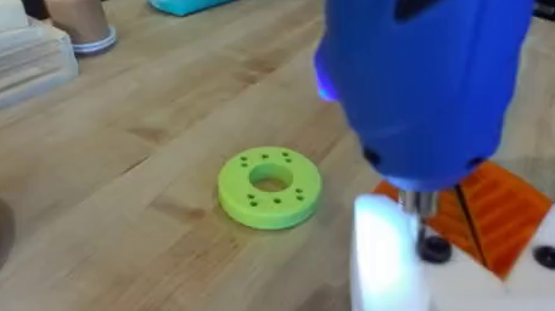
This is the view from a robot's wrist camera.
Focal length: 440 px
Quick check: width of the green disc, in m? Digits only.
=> 0.086
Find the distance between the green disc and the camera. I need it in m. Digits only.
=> 0.354
